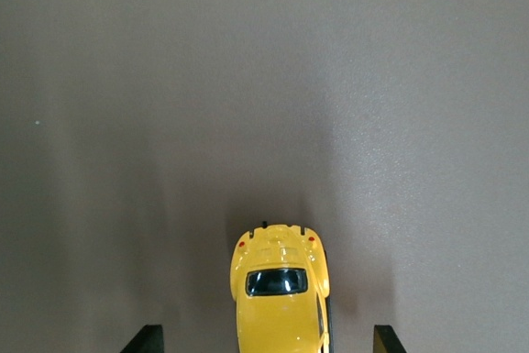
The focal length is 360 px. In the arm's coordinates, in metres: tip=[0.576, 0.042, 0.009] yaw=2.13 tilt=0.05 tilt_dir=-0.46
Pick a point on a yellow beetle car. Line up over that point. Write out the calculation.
Yellow beetle car: at (284, 326)
Where the gripper would land: (269, 331)
Gap right in the image ≈ 0.008 m
Gap up in the image ≈ 0.008 m
Image right, in the arm's axes = (cos(yaw), sin(yaw)) = (cos(2.13), sin(2.13)) = (-0.531, 0.848)
Image up, in the arm's axes = (-sin(yaw), cos(yaw)) = (-0.848, -0.531)
Move = gap right × image right + gap up × image up = 0.008 × (-0.531, 0.848) + 0.008 × (-0.848, -0.531) = (-0.011, 0.003) m
New position = tip + move = (0.576, 0.042) + (-0.011, 0.003) = (0.565, 0.045) m
Length of the move = √((-0.011)² + 0.003²) = 0.011 m
Lined up already (within 0.02 m)? 0.011 < 0.02, so yes
